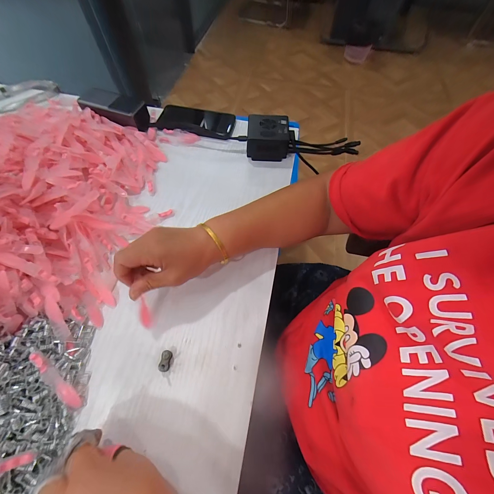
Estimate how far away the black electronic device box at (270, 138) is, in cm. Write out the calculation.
Edges: (268, 115), (268, 161)
True size: about 9.0 cm
Size in pixels = 161 - 115 = 46 px
Focal length: about 240 px
Depth = focal length * true size / size in pixels = 240 * 9.0 / 46 = 47.0 cm
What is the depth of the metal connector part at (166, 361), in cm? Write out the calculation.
Edges: (168, 350), (162, 372)
True size: about 2.9 cm
Size in pixels = sqrt((168 - 162)^2 + (372 - 350)^2) = 23 px
Depth = focal length * true size / size in pixels = 240 * 2.9 / 23 = 30.3 cm
